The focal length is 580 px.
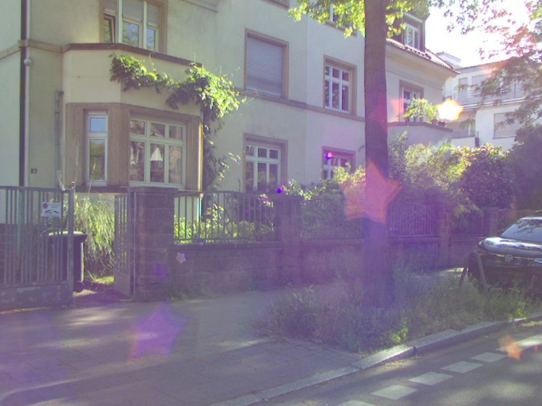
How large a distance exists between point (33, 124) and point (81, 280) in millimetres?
4510

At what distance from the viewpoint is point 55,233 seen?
33.0 feet

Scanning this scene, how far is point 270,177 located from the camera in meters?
19.4

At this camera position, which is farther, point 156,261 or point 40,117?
point 40,117

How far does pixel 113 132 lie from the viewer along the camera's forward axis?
13.1m

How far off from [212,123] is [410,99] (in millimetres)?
11921

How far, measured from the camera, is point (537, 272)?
30.3 feet

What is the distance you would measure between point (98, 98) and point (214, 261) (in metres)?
5.38

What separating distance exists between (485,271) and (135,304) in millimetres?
5774

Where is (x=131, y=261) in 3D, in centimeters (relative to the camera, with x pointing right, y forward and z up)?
(-228, 918, -91)

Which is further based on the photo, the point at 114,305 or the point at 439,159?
the point at 439,159

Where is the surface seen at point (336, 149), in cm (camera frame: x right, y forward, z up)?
(234, 2151, 189)

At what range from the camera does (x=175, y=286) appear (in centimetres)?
944

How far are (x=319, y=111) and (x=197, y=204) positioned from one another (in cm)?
753

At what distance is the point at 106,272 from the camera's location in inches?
450

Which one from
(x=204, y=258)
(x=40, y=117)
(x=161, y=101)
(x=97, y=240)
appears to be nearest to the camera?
(x=204, y=258)

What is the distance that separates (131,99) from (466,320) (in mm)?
8757

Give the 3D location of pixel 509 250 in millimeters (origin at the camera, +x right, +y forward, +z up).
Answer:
(4461, 11286, -865)

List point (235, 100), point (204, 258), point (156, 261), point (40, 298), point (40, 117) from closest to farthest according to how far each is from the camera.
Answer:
1. point (40, 298)
2. point (156, 261)
3. point (204, 258)
4. point (40, 117)
5. point (235, 100)

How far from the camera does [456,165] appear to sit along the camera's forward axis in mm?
25213

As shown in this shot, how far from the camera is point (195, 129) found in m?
14.8

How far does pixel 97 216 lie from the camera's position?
1189 centimetres

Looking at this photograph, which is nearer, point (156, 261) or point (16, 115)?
point (156, 261)
